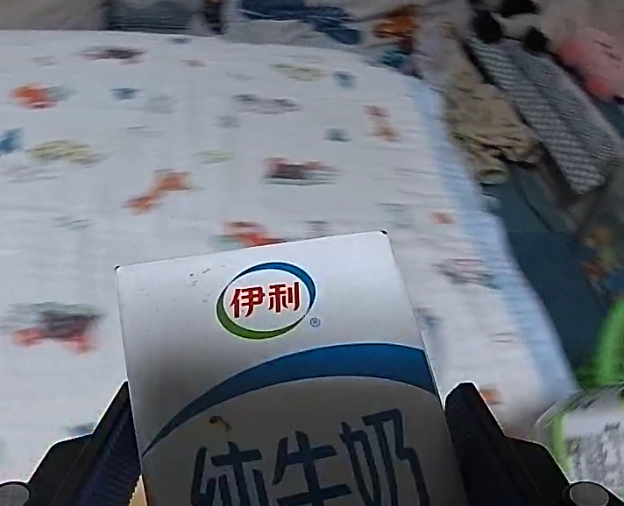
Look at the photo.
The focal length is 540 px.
The nearer to the camera, of the point at (x=259, y=361) and the point at (x=455, y=279), is the point at (x=259, y=361).
The estimated depth of the point at (x=205, y=207) from the camera is 13.6 inches.
Measured point to point, the point at (x=205, y=207) and the point at (x=259, y=361) are 10.0 inches apart.
The point at (x=265, y=377) and the point at (x=572, y=55) differ in depth, and the closer of them is the point at (x=265, y=377).
